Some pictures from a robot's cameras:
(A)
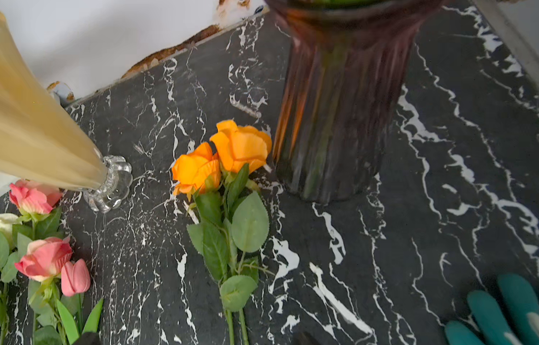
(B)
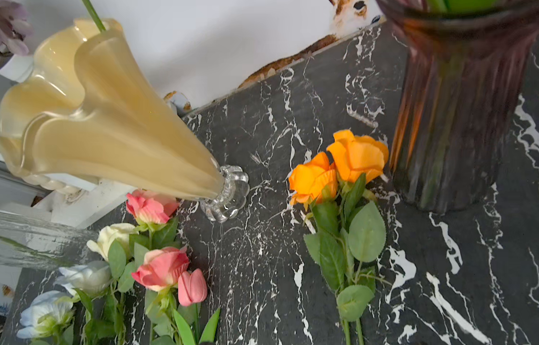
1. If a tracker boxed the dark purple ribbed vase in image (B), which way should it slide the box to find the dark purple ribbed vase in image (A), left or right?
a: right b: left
b
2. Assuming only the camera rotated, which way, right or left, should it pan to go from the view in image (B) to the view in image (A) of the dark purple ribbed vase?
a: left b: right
b
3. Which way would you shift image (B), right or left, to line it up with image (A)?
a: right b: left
b
